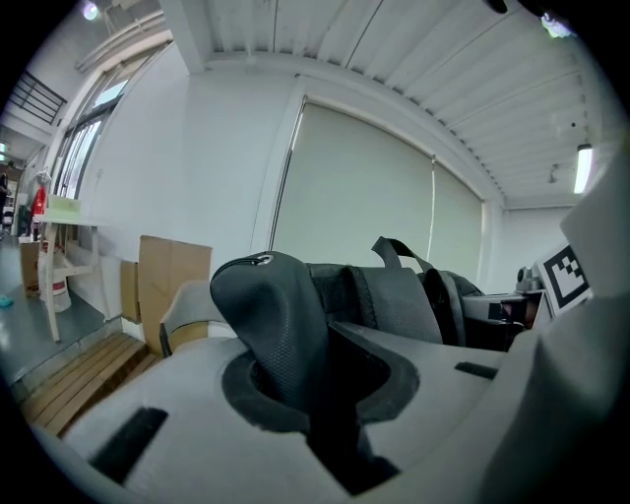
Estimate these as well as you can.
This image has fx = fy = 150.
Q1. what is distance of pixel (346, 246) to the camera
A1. 54.6 in

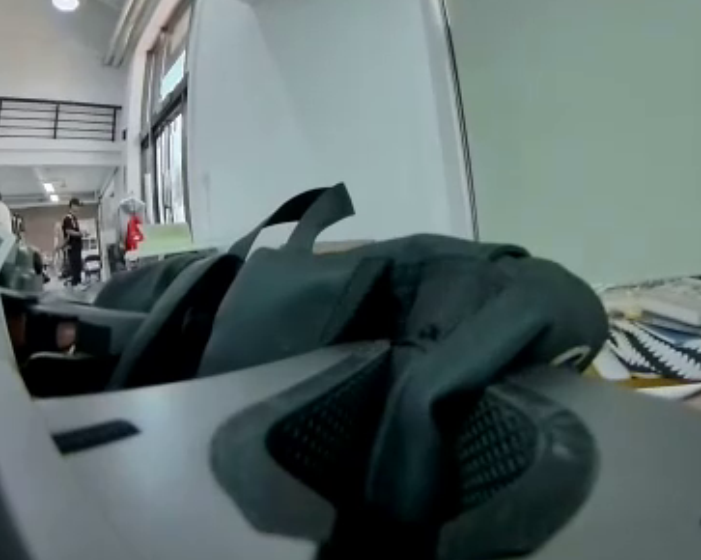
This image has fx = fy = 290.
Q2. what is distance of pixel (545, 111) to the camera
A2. 33.1 in

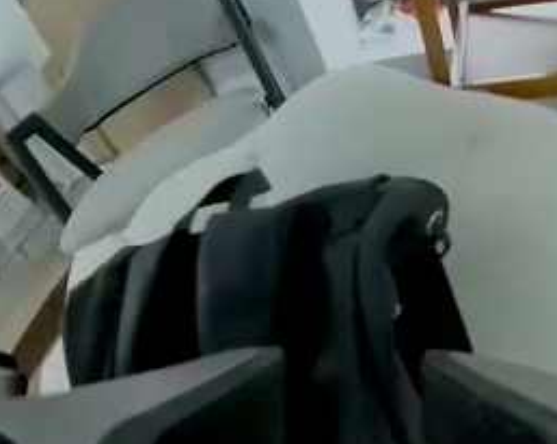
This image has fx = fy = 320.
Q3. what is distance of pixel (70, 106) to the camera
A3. 25.6 in

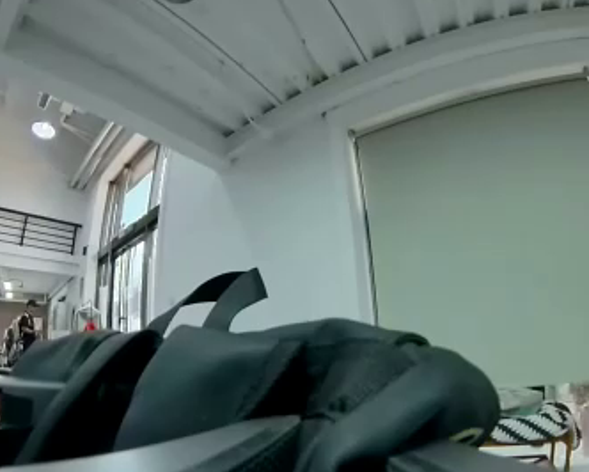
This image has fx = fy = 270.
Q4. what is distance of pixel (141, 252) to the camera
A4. 156.0 in

